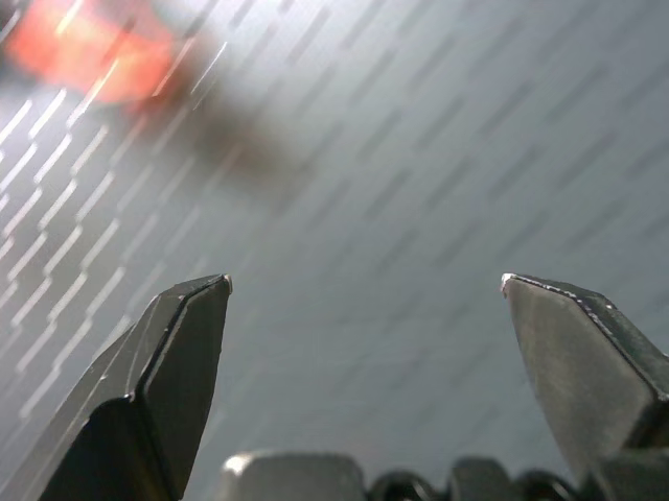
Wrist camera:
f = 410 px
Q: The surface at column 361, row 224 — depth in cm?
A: Approximately 19.0 centimeters.
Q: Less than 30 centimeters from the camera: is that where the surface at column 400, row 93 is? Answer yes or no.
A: Yes.
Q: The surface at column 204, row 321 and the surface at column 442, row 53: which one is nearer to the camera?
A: The surface at column 204, row 321.
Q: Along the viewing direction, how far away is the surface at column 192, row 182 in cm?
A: Approximately 20.8 centimeters.
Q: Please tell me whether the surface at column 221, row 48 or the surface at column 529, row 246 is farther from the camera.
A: The surface at column 221, row 48.
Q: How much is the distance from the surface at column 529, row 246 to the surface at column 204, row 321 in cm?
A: Approximately 14.3 centimeters.
